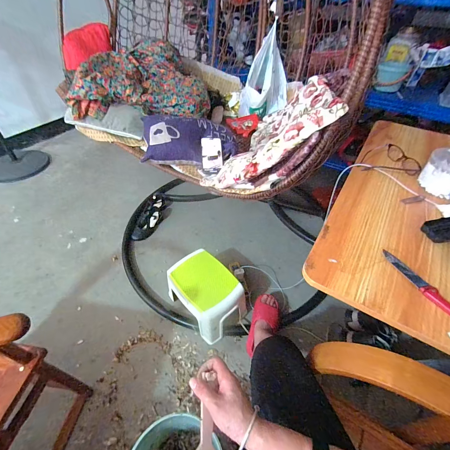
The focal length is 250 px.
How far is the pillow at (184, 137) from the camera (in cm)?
94.4
